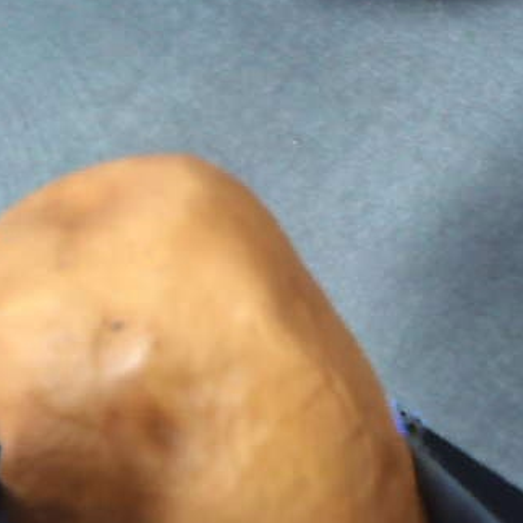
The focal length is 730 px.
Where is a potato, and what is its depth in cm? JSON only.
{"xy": [191, 420], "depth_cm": 8.4}
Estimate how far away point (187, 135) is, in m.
0.288
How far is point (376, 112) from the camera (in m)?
0.274
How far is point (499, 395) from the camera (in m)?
0.255
